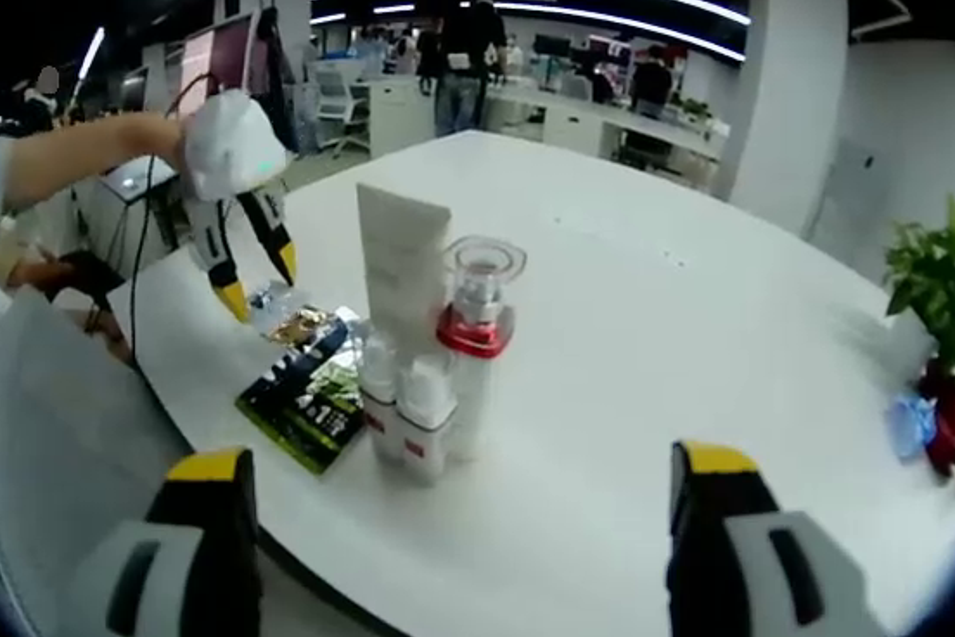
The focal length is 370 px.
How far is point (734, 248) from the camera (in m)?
0.604
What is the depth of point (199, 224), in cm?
23.3
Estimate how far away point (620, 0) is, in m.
3.491
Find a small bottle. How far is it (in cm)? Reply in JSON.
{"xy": [424, 405], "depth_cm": 18.1}
